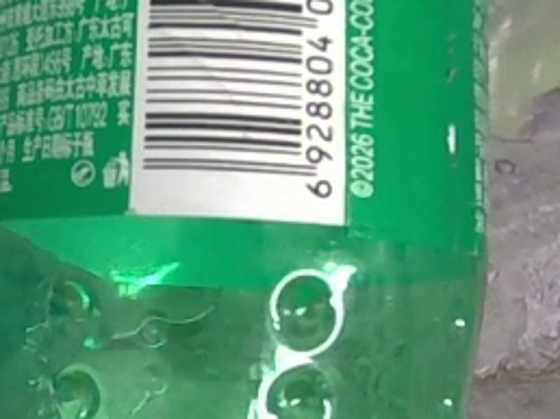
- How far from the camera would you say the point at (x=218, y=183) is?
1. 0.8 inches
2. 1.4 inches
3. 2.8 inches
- 3
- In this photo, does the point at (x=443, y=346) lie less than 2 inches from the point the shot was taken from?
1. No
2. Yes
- 1
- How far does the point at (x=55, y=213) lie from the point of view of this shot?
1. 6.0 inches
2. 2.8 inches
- 2
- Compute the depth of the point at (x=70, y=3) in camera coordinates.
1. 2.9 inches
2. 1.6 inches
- 1
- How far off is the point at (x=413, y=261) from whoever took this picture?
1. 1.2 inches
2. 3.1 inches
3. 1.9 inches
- 2
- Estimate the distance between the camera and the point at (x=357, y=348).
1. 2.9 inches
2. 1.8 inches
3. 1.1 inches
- 1
